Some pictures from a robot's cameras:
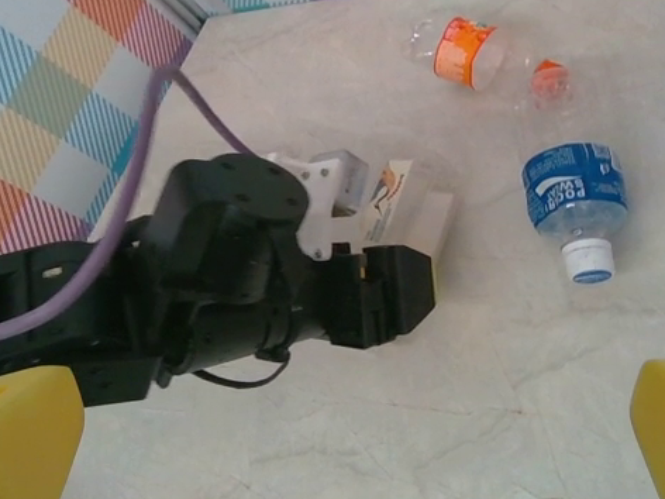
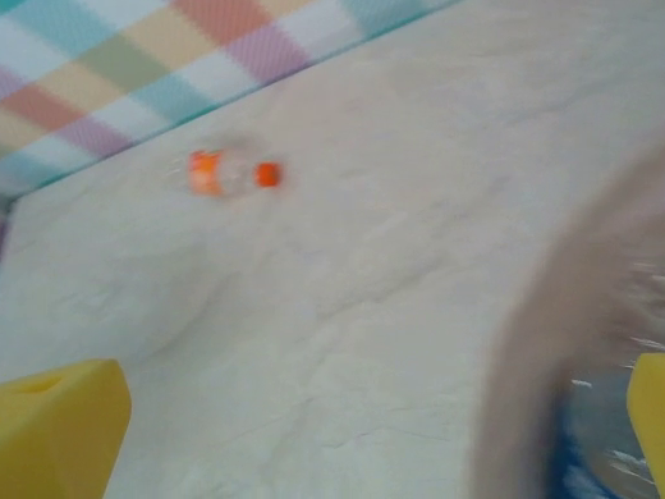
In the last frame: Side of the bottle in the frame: left.
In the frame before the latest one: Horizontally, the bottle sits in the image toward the right.
